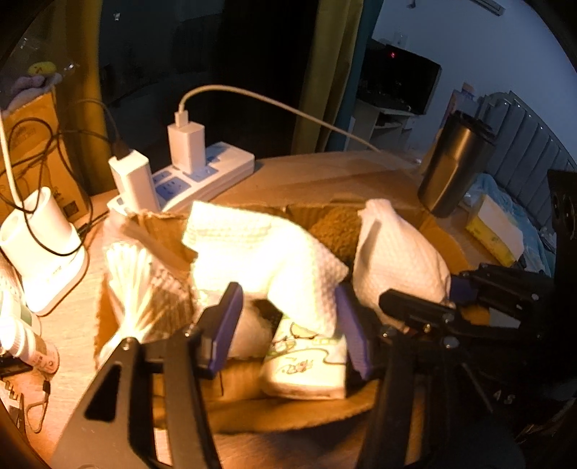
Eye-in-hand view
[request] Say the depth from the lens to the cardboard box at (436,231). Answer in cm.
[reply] Approximately 17.4 cm.
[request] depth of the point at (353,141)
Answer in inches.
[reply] The camera is 41.3 in from the point at (353,141).
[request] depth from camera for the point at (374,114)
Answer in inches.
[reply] Close to 35.2 in.
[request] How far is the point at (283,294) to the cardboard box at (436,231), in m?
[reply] 0.159 m or so.
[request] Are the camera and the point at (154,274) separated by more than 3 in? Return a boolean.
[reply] true
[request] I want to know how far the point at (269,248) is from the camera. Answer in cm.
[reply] 12.7 cm.
